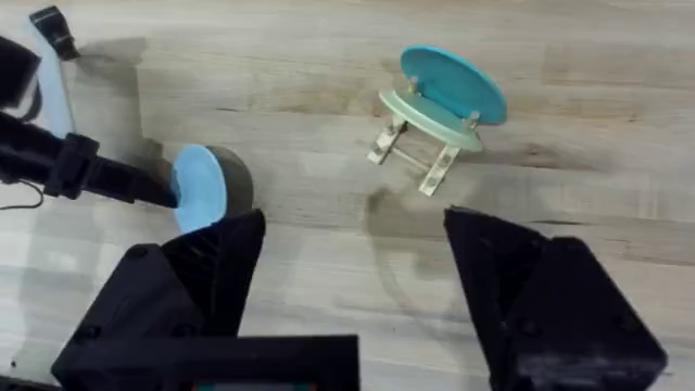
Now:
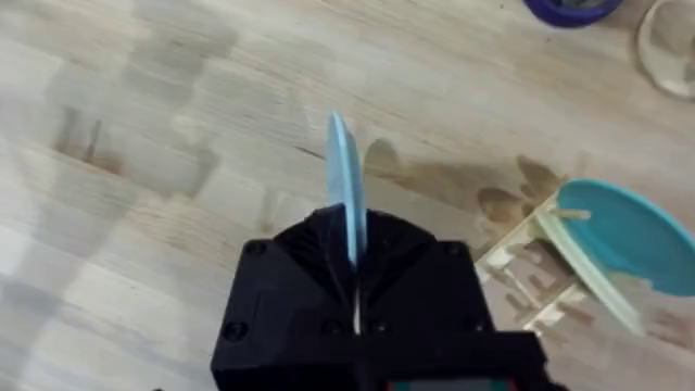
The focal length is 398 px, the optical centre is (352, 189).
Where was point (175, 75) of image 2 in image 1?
[115, 84]
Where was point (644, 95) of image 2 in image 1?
out of view
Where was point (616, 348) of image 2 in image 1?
[502, 186]
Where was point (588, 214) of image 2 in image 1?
[416, 77]
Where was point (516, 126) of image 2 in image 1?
[373, 38]
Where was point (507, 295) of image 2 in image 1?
[404, 171]
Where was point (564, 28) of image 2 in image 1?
out of view
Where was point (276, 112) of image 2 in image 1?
[193, 87]
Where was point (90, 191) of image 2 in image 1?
hidden
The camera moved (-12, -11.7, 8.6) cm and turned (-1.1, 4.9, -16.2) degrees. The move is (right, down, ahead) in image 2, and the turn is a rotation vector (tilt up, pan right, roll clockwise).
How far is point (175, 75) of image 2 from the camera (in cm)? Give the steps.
Same point in image 1: (115, 84)
Lens distortion: small
Without the rotation = (115, 84) rotated by (1.1, -4.9, 16.2) degrees = (108, -1)
Disparity in y = -1 - 75 = -76 px
Pixels from centre = -1 - 189 = -190 px
Depth = (focal length * move down - pixels from centre * move ahead) / disparity = (398 * (-11.7) - (-190) * 8.6) / (-76) = (-4656.6 - (-1634)) / (-76) = -3022.6 / (-76) = 39.8 cm
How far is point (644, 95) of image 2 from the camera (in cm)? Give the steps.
Same point in image 1: out of view, so can't triangulate
Estimated depth: about 36.7 cm
